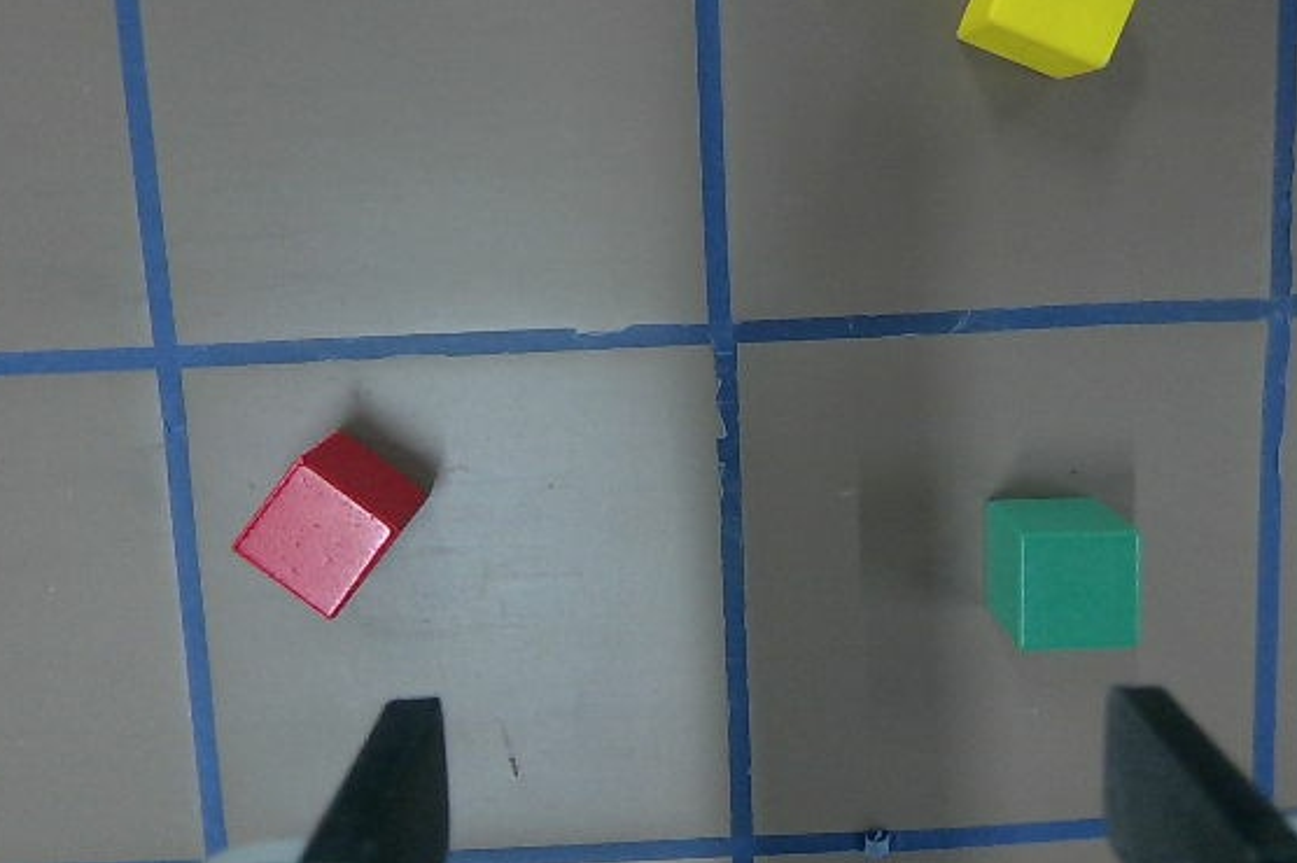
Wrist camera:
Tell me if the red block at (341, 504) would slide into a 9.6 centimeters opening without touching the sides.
yes
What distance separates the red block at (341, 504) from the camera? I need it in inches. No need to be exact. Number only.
17
